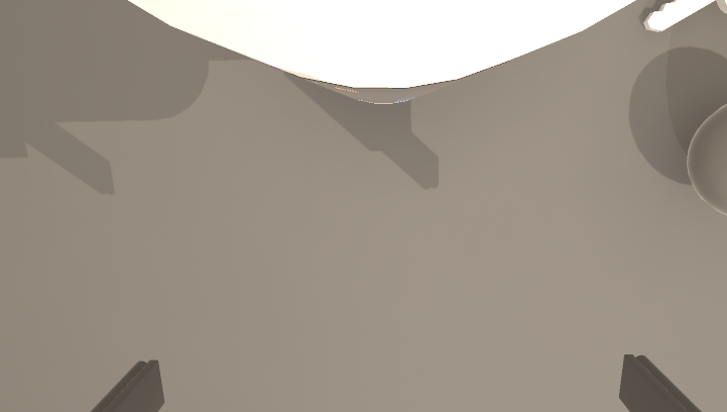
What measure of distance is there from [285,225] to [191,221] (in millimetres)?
34

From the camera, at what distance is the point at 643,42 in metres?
0.149

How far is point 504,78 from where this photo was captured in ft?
0.503

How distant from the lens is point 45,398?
0.186 m

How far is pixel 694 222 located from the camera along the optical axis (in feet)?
0.525

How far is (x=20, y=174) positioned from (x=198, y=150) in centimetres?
6.4

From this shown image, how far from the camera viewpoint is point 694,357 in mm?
170

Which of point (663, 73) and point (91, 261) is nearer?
point (663, 73)

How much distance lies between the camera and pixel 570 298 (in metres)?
0.168

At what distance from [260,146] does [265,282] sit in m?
0.050

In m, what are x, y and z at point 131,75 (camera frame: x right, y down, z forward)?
(-0.077, -0.044, 0.159)

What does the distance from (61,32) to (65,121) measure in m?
0.029

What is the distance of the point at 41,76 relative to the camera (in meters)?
0.161

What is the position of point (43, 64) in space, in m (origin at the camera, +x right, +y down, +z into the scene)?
(-0.106, -0.047, 0.160)

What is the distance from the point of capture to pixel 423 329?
0.173 m

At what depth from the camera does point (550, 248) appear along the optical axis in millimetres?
164

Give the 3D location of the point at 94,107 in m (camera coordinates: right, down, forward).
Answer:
(-0.091, -0.033, 0.162)

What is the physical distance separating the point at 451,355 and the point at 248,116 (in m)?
0.116

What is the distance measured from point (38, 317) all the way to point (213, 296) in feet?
0.221
